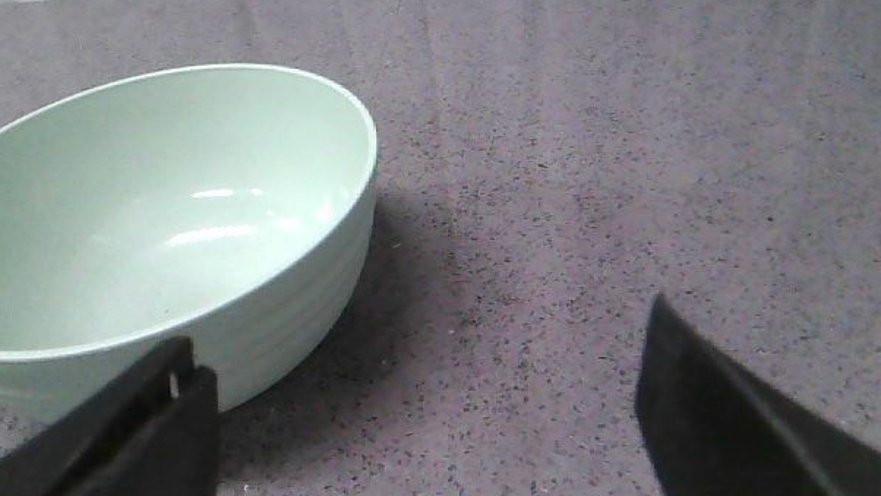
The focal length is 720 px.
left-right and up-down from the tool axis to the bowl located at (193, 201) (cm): left: 12.2; down: 7.5
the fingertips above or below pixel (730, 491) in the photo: above
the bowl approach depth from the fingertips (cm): 26.7
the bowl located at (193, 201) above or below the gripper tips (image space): above
